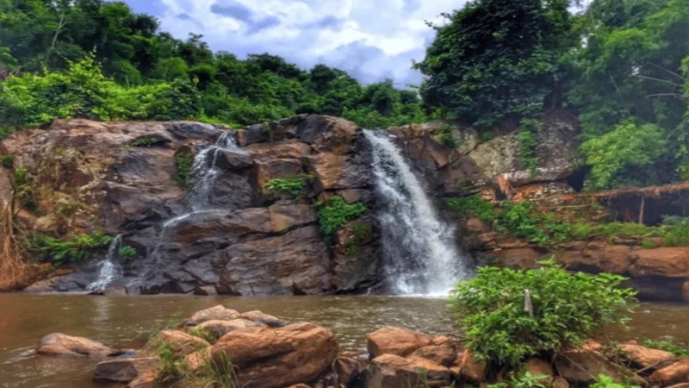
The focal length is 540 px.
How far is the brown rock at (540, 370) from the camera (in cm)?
507.8
